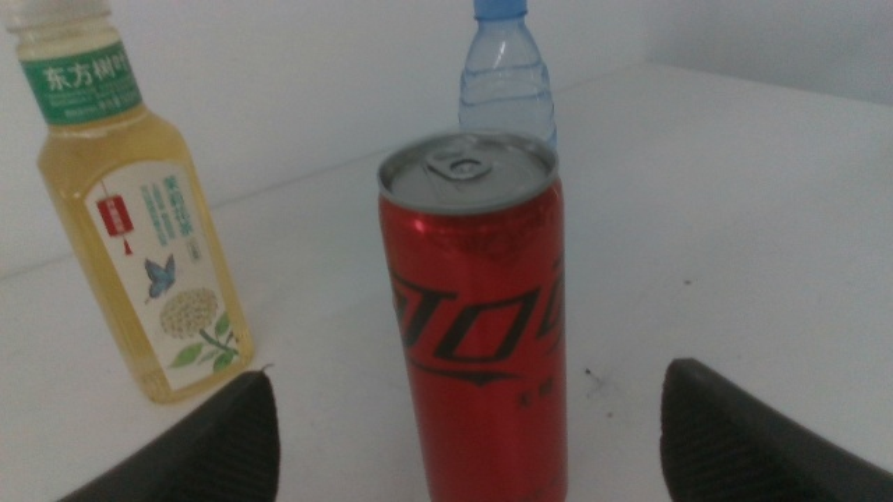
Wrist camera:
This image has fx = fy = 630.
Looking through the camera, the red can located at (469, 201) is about 17 cm away.
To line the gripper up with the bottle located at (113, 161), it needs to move 14 cm left.
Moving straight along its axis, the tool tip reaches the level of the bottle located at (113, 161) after 17 cm.
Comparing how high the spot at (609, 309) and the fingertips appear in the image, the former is higher.
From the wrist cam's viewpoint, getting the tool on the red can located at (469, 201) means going up.
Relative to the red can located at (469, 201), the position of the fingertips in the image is lower.
